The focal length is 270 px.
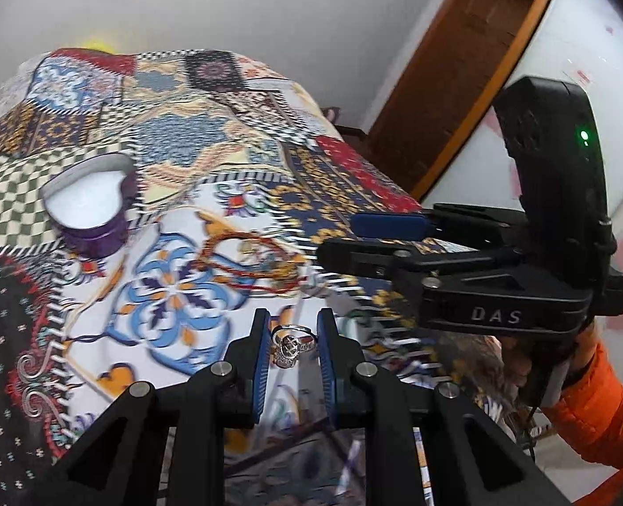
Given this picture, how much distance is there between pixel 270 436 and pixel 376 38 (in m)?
2.096

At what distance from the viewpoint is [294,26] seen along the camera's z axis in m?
1.126

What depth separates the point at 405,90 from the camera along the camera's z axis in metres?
1.727

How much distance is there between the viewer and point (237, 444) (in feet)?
0.288

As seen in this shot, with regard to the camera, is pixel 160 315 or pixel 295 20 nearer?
pixel 160 315

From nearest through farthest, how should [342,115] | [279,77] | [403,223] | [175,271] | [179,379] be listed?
1. [179,379]
2. [175,271]
3. [403,223]
4. [279,77]
5. [342,115]

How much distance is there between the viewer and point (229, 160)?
24.9 cm

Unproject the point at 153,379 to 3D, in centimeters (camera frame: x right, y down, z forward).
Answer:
(-7.5, 6.2, 10.5)

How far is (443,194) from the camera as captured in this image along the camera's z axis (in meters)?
1.177

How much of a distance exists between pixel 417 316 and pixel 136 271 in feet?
0.539

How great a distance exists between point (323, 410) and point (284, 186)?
212 millimetres

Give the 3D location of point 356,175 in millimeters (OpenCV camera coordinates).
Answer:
(62, -104, 354)

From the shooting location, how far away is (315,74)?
149.6 centimetres

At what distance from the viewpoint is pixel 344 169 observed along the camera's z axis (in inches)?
14.15

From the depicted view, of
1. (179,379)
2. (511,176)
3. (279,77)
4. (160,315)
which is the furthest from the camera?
(511,176)

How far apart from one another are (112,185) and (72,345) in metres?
0.144

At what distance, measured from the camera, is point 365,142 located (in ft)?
7.081

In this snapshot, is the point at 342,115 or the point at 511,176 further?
the point at 342,115

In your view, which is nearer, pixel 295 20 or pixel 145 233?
pixel 145 233

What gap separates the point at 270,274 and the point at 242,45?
4.868 feet

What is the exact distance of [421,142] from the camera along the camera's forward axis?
1.716 m

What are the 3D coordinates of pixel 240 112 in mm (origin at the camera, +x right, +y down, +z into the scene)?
(-121, -242, 414)

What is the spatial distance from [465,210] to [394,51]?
2.107 metres
